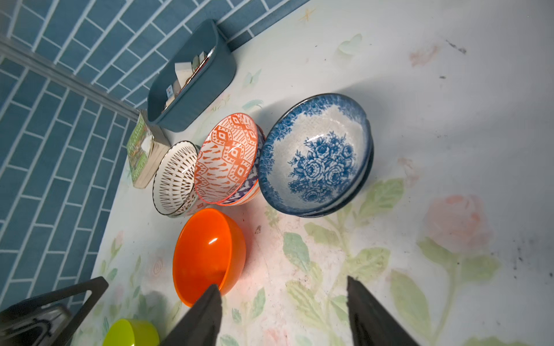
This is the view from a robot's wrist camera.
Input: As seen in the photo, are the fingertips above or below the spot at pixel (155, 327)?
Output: Above.
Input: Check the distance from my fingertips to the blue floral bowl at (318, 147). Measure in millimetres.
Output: 172
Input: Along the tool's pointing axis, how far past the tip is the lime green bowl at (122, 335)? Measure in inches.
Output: 4.5
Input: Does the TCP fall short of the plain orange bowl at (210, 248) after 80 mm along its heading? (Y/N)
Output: Y.
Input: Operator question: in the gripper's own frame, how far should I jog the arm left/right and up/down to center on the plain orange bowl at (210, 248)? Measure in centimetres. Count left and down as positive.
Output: [10.5, 12.8]
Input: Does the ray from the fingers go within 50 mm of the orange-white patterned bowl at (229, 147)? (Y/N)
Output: N.
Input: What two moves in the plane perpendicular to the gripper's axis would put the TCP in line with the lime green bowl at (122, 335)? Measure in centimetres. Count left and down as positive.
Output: [26.0, 26.8]
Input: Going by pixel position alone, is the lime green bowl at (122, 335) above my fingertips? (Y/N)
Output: N.
